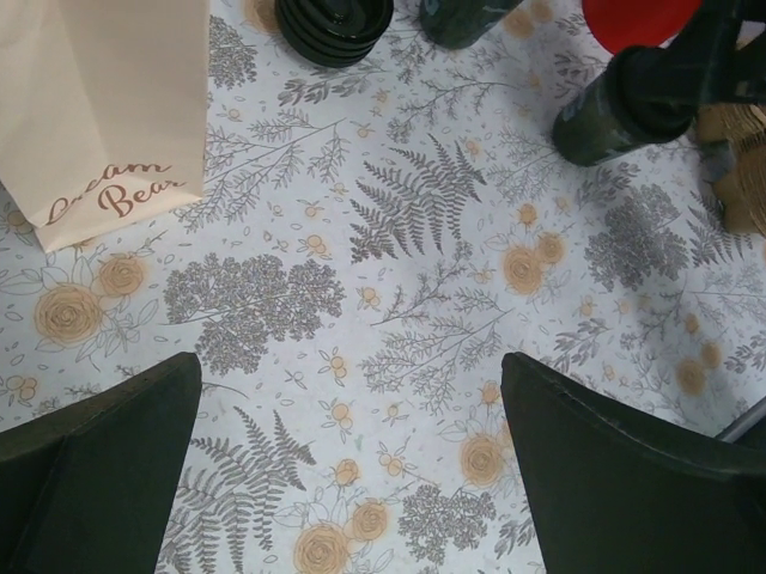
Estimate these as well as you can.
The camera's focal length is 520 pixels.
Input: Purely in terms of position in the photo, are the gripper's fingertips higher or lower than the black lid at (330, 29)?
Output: lower
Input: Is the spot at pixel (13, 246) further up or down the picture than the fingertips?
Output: up
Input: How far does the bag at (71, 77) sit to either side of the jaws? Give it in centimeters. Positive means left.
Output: +12.6
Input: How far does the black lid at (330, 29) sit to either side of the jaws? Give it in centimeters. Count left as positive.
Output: +2.1
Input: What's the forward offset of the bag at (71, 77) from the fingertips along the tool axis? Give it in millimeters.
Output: 135
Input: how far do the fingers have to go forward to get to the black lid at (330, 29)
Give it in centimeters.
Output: 33.6
